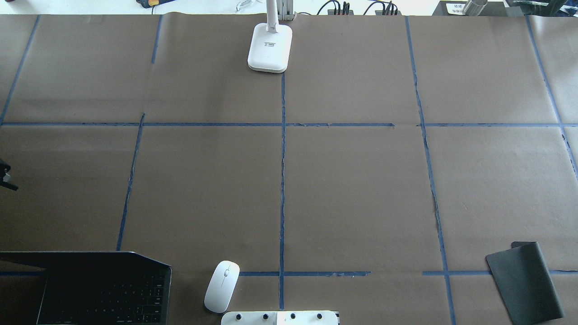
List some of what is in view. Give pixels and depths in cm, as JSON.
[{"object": "grey laptop", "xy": [81, 288], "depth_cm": 73.1}, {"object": "white computer mouse", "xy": [225, 276], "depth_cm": 73.2}, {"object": "black mouse pad", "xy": [523, 280], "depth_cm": 75.8}, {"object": "black power strip", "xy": [389, 11], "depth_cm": 112.2}, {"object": "silver metal cylinder", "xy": [473, 7], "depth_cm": 107.5}, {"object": "white desk lamp", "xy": [269, 51], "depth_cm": 96.3}]
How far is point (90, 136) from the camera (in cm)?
88.1
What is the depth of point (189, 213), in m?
0.81
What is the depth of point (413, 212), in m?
0.82
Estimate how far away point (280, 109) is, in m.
0.92
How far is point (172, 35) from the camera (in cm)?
99.6
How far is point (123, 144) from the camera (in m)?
0.87
